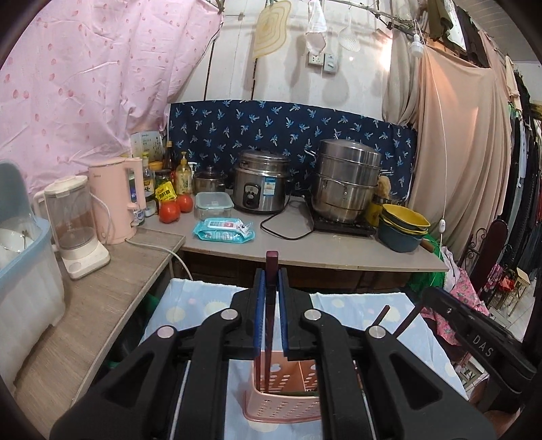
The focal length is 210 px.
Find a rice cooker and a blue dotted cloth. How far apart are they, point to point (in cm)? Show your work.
Rice cooker: pixel (262, 174), depth ≈ 83.4 cm
Blue dotted cloth: pixel (187, 303), depth ≈ 41.7 cm
Gap in the image plane ≈ 40.3 cm
Depth gap = 83.4 − 41.7 = 41.7 cm
Straight-line distance = √(gap in the image plane² + depth gap²) = √(40.3² + 41.7²) = 58.0 cm
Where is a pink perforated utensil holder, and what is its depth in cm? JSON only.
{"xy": [288, 376], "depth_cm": 23.1}
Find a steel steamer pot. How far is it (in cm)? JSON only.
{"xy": [345, 179], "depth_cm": 75.4}
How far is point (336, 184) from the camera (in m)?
0.77
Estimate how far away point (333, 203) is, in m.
0.81
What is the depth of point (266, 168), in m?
0.84
